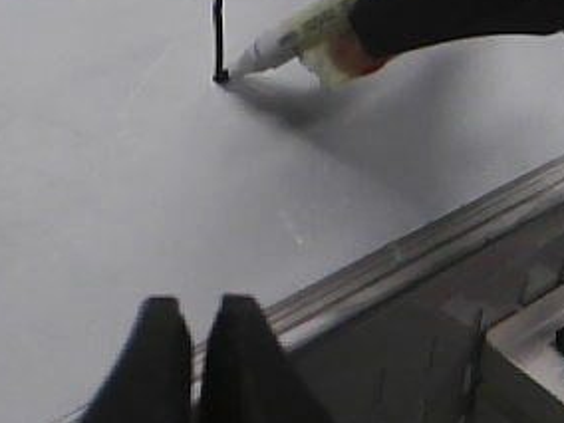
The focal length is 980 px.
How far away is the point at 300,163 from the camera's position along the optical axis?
0.420 metres

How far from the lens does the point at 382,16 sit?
37.4cm

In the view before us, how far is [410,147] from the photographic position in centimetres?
45.0

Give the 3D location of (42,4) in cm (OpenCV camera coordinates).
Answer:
(-9.6, -8.2, 38.1)

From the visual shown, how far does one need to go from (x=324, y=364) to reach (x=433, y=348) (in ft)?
0.324

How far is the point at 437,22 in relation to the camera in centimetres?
36.8

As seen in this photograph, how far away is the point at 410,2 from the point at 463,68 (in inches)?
4.70

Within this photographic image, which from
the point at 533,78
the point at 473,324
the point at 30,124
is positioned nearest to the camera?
the point at 30,124

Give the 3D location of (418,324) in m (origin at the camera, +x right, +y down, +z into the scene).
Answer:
(0.072, 0.059, 0.547)

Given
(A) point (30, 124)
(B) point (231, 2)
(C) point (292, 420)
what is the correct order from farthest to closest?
(B) point (231, 2) → (A) point (30, 124) → (C) point (292, 420)

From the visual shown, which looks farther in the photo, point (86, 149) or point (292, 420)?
point (86, 149)

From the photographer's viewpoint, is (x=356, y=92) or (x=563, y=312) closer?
(x=356, y=92)

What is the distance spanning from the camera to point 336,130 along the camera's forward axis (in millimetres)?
433

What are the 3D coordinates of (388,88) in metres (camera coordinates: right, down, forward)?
(0.049, -0.057, 0.454)

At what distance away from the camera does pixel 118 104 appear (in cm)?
38.6

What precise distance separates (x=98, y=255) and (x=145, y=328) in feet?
0.883

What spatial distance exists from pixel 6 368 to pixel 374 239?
0.164 meters

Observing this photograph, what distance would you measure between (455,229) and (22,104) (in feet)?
0.646

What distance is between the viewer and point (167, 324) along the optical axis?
10.3 centimetres

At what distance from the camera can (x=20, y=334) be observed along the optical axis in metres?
0.346

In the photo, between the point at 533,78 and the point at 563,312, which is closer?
the point at 533,78

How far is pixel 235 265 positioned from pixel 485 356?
0.850 ft

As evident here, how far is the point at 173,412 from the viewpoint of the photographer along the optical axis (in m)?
0.087
